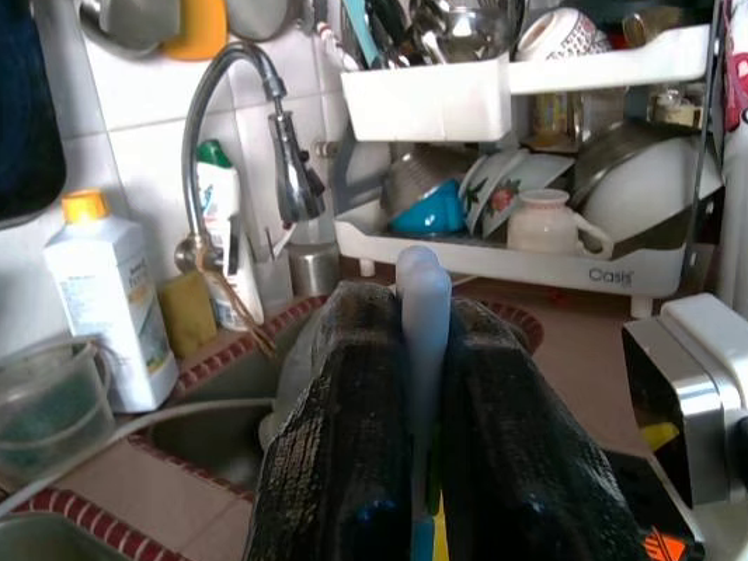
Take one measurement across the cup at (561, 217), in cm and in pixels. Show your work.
Physical size ≈ 7.4 cm
Opposite edges: (558, 253), (564, 193)
Apparent size = sqrt((564 - 558)^2 + (253 - 193)^2) = 60 px
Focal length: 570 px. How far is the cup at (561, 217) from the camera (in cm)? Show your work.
Depth = focal length * physical size / apparent size = 570 * 7.4 / 60 = 70.3 cm
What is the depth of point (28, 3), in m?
0.484
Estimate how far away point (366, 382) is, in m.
0.069
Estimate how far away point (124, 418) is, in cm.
56.8
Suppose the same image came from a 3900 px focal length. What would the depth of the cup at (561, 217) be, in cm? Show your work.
Depth = focal length * physical size / apparent size = 3900 * 7.4 / 60 = 481.0 cm
